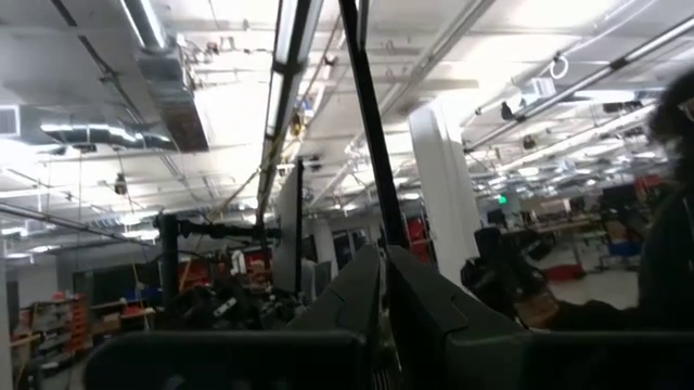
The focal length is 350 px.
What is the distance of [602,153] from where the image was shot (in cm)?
478.8

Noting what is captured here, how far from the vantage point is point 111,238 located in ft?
13.960

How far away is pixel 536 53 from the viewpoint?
345.1 centimetres

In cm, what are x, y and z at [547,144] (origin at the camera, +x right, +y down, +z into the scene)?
(279.4, -76.3, 495.0)

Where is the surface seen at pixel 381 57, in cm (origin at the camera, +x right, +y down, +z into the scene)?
(28.2, -127.7, 318.4)

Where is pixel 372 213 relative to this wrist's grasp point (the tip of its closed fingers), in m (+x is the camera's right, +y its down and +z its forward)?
(0.295, 0.194, 4.698)

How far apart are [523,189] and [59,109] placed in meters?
5.285

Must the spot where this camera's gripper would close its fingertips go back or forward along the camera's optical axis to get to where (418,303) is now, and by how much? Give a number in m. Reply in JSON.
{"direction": "back", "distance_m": 0.039}

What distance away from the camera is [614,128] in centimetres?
469.0

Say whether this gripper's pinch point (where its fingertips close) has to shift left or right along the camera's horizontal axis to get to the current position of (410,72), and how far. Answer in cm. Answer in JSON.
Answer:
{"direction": "right", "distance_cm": 57.3}

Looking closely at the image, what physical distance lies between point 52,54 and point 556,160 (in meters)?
5.562

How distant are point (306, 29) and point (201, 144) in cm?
196.8

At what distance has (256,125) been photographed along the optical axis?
12.195 feet

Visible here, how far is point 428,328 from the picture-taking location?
0.212 ft

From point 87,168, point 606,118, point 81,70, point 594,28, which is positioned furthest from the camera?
point 606,118

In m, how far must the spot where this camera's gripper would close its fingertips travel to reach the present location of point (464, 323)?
0.051

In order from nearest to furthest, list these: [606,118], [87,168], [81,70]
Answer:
[81,70] < [87,168] < [606,118]

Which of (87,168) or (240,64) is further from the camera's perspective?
(87,168)

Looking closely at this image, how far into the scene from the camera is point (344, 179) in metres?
4.925

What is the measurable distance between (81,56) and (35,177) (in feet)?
6.281

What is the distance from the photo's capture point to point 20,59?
93.43 inches

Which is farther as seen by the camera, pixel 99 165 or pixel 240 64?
pixel 99 165

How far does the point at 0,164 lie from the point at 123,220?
4.646ft

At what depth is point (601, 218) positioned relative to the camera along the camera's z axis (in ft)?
15.081

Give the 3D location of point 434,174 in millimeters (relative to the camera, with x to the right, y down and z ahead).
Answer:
(875, -244, 3655)

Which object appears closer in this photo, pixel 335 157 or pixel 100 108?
pixel 100 108

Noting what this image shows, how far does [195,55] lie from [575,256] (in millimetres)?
4880
